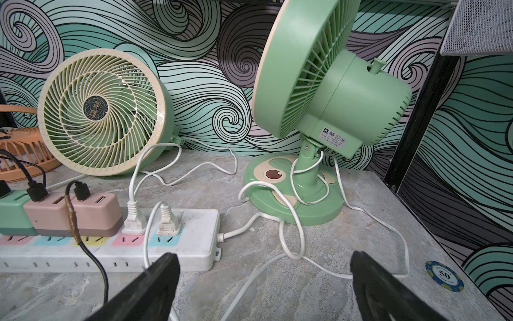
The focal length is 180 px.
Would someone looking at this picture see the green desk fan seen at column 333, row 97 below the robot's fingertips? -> no
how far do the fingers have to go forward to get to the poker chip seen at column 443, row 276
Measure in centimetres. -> 10.0cm
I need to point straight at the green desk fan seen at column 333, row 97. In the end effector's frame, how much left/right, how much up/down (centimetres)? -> right: 10.0cm, then up: 4.5cm
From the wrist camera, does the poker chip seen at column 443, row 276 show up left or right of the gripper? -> right
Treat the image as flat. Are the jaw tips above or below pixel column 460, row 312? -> above
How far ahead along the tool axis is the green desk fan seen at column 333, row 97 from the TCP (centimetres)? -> 20.4cm
